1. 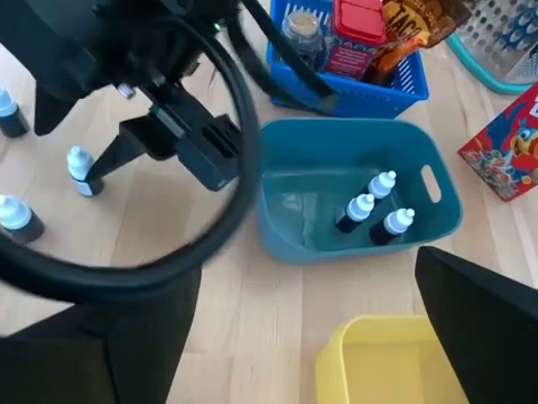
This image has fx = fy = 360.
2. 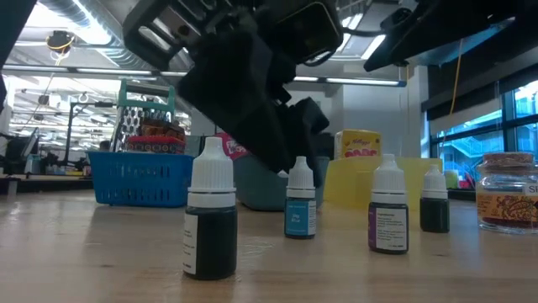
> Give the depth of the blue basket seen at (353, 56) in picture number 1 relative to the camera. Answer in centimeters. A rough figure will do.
32 centimetres
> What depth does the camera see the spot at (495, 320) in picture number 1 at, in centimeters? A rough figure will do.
7 centimetres
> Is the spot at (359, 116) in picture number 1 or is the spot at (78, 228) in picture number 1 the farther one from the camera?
the spot at (359, 116) in picture number 1
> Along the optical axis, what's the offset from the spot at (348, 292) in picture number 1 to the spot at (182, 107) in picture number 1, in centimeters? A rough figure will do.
-8 centimetres
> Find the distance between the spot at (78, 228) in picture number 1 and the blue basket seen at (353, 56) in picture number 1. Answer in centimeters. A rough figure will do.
26 centimetres
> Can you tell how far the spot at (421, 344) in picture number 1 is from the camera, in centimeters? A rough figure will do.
28 centimetres
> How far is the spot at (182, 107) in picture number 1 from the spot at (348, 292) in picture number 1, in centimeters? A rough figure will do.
18 centimetres
